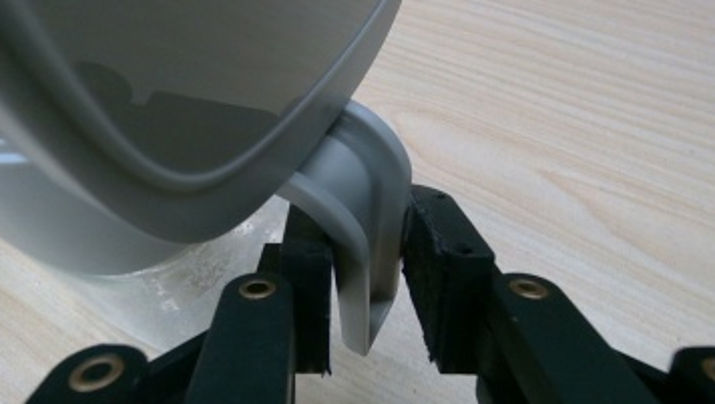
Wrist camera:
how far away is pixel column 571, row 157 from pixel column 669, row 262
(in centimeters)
Roughly 5.5 centimeters.
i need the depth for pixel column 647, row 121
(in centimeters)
Roughly 21.3 centimeters.
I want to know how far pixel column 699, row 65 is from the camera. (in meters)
Roughly 0.239 meters.
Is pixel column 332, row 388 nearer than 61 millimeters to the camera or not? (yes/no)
No.
